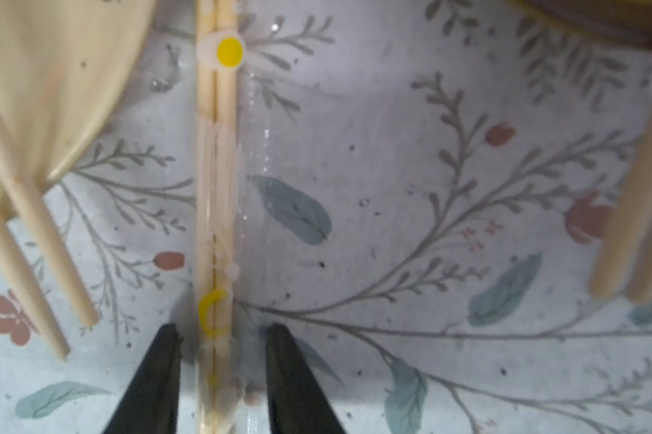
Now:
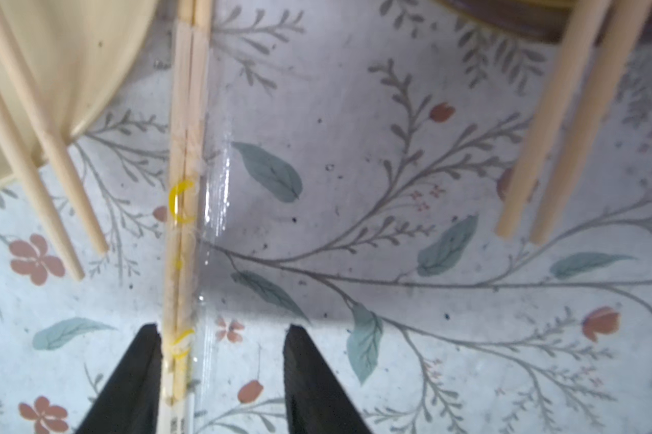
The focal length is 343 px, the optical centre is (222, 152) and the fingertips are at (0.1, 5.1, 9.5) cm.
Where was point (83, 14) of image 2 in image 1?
[61, 28]
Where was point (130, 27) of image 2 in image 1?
[120, 42]
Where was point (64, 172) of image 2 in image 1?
[38, 226]
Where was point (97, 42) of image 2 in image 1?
[79, 61]
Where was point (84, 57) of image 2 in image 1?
[64, 81]
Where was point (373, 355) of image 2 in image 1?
[416, 417]
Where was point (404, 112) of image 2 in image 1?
[454, 135]
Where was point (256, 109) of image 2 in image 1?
[275, 136]
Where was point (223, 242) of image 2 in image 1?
[238, 292]
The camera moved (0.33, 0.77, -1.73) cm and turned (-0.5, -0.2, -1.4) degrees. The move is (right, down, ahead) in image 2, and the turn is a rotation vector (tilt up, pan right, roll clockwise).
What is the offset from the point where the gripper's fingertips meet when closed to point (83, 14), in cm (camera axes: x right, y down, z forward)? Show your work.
Match in image 1: (61, 28)
Lens distortion: small
Corrected for the turn = (61, 28) rotated by (0.5, 0.2, 1.4) degrees = (65, 21)
Parallax in x = 65 - 83 = -18 px
Pixels from centre = 65 - 222 = -157 px
Depth = (focal length × move right - pixels from centre × move ahead) / parallax = (343 × 0.33 - (-157) × (-1.73)) / (-18) = (113.19 - 271.61) / (-18) = -158.42 / (-18) = 8.8 cm
Right of the camera ≈ -3.6 cm
Down from the camera ≈ -3.3 cm
From the fingertips = (right, down, depth) - fingertips = (-3.6, -3.3, 8.8) - (0.1, 5.1, 9.5) = (-3.7, -8.4, -0.7) cm
Between the fingers? no
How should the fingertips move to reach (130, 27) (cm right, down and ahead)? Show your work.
Match in image 1: (120, 42)
Lens distortion: small, but non-square pixels can throw off triangulation
Depth ≈ 8.0 cm
Right of the camera ≈ -2.2 cm
Down from the camera ≈ -2.7 cm
From the fingertips = (right, down, depth) - fingertips = (-2.2, -2.7, 8.0) - (0.1, 5.1, 9.5) = (-2.3, -7.8, -1.5) cm
Between the fingers? no
